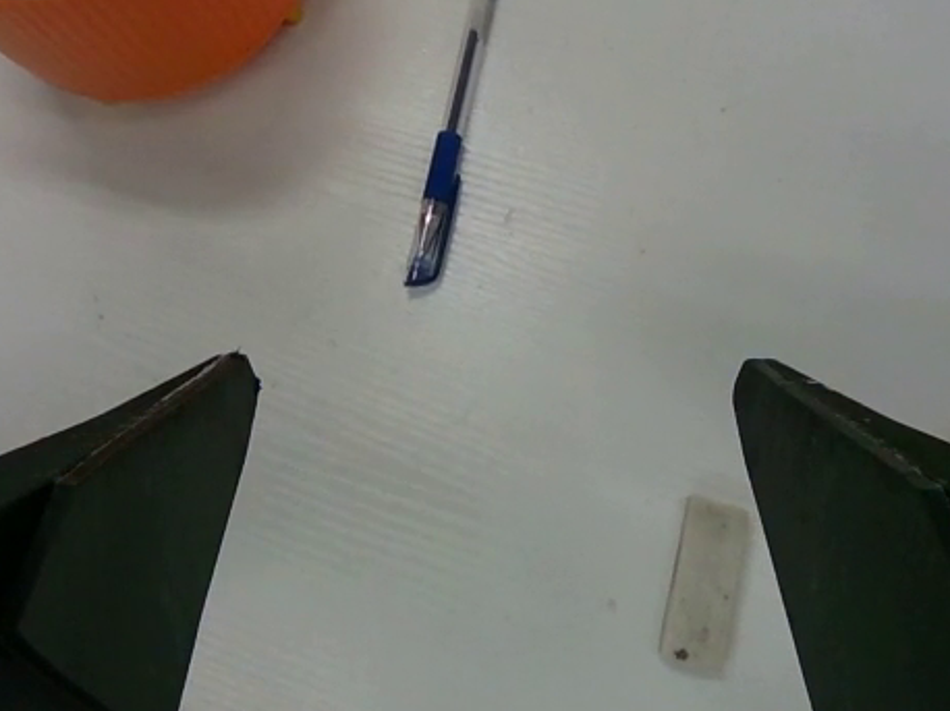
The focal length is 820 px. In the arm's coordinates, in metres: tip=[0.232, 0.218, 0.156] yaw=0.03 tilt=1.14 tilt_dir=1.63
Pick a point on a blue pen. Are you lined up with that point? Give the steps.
Blue pen: pixel (442, 177)
Spot straight below the gripper: (525, 439)
Offset right in the picture: about -0.031 m
Offset up in the picture: about 0.101 m
Picture right, in the arm's axes = (cos(yaw), sin(yaw)) = (cos(0.03), sin(0.03)) = (1.000, 0.030)
Picture up, in the arm's axes = (-sin(yaw), cos(yaw)) = (-0.030, 1.000)
Move = offset right * picture right + offset up * picture up = -0.031 * (1.000, 0.030) + 0.101 * (-0.030, 1.000) = (-0.034, 0.100) m
Target = tip + move = (0.232, 0.218) + (-0.034, 0.100) = (0.198, 0.318) m
Distance to move = sqrt((-0.034)^2 + 0.100^2) = 0.106 m
Lined up (within 0.02 m)? 0.106 >= 0.02, so no
